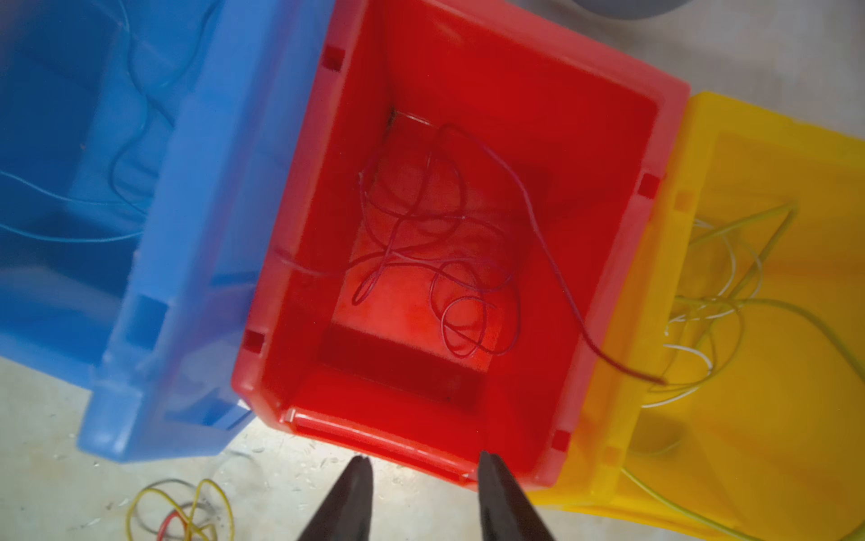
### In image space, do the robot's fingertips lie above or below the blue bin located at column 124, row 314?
Below.

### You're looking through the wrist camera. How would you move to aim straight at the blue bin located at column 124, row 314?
6.6 cm to the left; 5.4 cm up.

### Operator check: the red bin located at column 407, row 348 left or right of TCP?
Left.

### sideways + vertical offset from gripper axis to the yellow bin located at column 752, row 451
16.3 cm to the right; 4.8 cm down.

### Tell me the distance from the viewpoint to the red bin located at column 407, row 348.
18.1 cm.

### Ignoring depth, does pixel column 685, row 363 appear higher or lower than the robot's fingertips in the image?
Higher.

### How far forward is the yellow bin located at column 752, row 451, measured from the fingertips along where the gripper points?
4.1 cm.

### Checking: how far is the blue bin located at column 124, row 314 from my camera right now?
6.5 cm.

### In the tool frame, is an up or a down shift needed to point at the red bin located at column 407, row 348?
Down.

